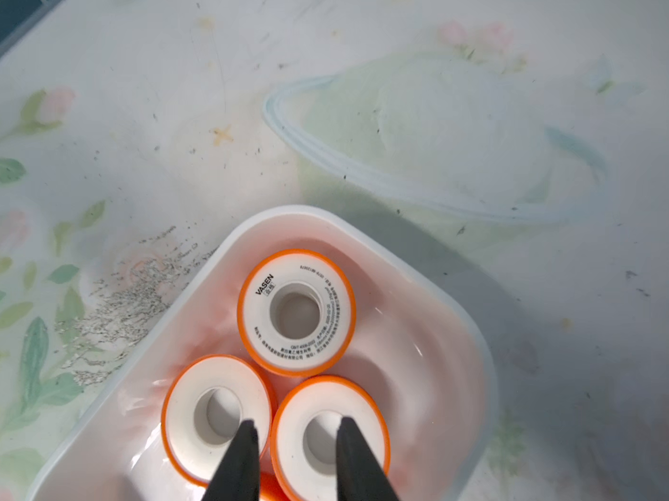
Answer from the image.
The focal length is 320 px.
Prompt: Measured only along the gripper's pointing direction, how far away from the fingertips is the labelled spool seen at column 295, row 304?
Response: 11.9cm ahead.

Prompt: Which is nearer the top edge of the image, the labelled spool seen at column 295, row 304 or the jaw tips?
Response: The labelled spool seen at column 295, row 304 is closer to the top edge than the jaw tips.

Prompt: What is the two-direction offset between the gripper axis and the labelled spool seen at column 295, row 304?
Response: Go 0.3cm to the right and 4.3cm down.

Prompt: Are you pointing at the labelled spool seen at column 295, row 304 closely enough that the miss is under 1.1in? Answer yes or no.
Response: No

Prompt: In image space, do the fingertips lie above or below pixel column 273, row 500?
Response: In the 2D image, the fingertips are above pixel column 273, row 500.

